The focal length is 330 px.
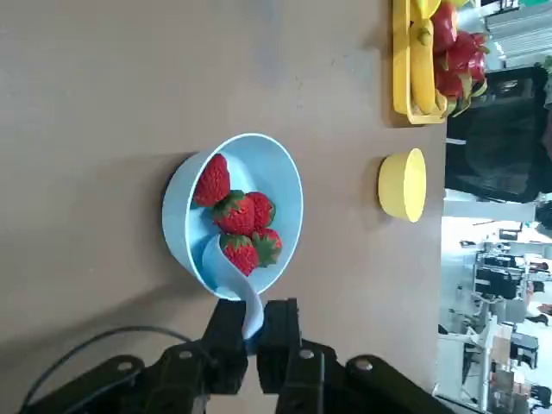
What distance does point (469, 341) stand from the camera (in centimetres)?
235.5

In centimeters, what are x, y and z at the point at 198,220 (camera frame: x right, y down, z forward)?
(-6.0, 0.7, 25.0)

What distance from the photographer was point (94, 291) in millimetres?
203

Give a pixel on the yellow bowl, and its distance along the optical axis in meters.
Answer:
(403, 185), 0.487 meters

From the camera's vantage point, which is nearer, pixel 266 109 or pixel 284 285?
pixel 266 109

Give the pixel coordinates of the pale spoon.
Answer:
(235, 279)

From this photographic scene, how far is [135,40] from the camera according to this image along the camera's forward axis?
0.697 ft

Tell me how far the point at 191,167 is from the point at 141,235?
0.060 metres

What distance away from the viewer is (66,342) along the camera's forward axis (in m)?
0.193

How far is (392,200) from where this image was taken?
1.661ft

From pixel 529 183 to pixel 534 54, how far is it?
5730mm

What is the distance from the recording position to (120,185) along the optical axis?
0.692 ft

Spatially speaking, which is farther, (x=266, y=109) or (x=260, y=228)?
(x=266, y=109)

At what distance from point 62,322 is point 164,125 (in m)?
0.138

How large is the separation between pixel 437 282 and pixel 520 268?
5.483 meters

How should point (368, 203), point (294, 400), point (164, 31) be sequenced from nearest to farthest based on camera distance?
point (294, 400) < point (164, 31) < point (368, 203)

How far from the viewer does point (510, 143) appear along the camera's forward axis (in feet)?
4.217

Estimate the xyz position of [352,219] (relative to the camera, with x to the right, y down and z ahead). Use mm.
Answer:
(103, 13, 469)

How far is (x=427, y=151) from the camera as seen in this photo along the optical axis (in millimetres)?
734

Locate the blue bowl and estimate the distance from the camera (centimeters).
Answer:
[278, 183], 28.3 centimeters
